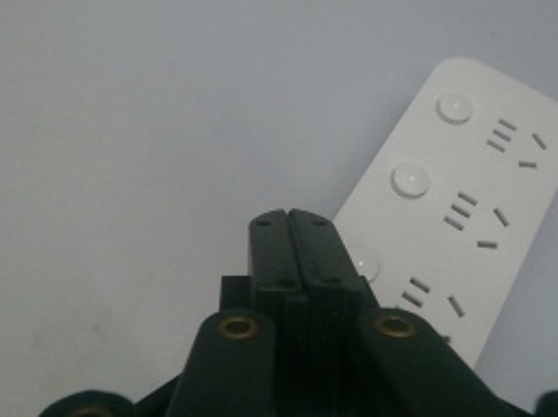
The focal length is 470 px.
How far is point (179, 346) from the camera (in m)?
0.19
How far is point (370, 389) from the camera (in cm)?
6.5
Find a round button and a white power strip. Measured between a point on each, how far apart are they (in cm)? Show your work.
Round button: at (454, 109), depth ≈ 19.8 cm
White power strip: at (439, 218), depth ≈ 17.9 cm
Difference in the image plane ≈ 4.8 cm
Depth difference = 19.8 - 17.9 = 1.9 cm
Total distance = √(difference in the image plane² + depth difference²) = √(4.8² + 1.9²) = 5.2 cm
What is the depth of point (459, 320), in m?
0.16
